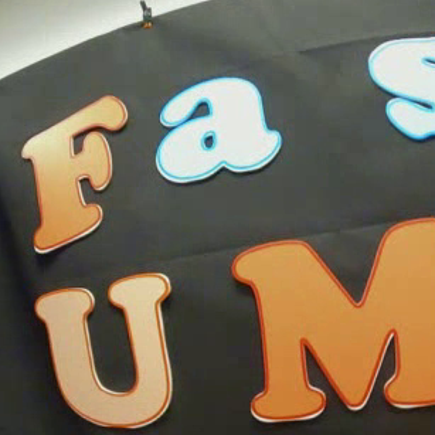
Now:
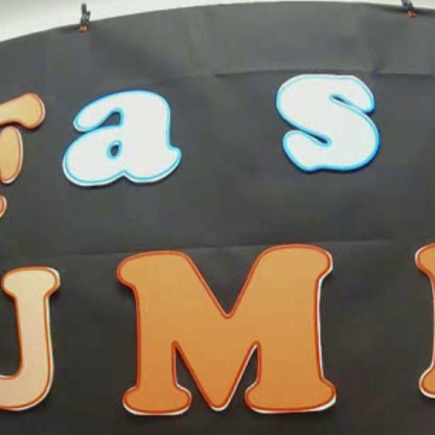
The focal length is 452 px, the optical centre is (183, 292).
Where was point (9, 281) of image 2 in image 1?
[115, 292]
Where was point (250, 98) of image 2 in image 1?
[340, 71]
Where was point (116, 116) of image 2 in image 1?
[204, 107]
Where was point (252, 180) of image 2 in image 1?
[362, 156]
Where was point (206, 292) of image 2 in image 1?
[331, 281]
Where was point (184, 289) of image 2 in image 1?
[308, 280]
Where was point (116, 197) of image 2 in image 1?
[219, 190]
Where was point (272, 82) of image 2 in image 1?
[360, 52]
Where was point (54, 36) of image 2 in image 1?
[120, 36]
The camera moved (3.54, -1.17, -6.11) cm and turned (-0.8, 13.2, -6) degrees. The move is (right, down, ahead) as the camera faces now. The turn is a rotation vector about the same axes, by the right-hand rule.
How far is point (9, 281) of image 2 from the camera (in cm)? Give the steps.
In image 1: (115, 292)
Lens distortion: too large to triangulate
Estimated depth ~ 84.9 cm
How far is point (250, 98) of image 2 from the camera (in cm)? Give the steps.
In image 1: (340, 71)
Lens distortion: too large to triangulate
Estimated depth ~ 78.7 cm
